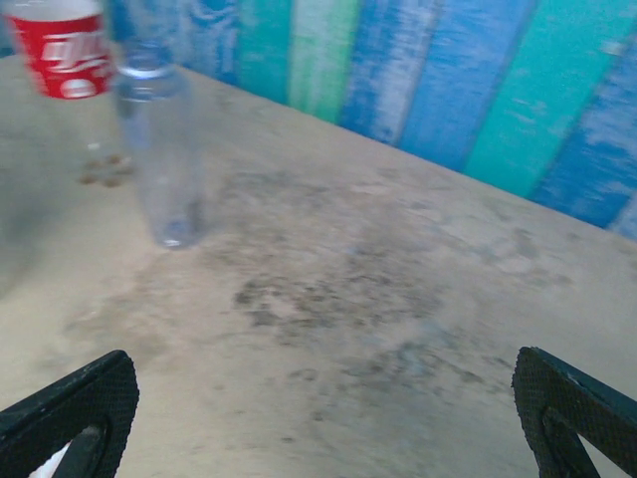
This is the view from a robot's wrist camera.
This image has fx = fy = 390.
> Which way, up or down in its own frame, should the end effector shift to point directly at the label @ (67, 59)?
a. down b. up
b
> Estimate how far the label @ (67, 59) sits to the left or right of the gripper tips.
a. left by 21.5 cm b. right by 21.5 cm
a
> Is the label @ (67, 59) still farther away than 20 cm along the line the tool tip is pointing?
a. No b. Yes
b
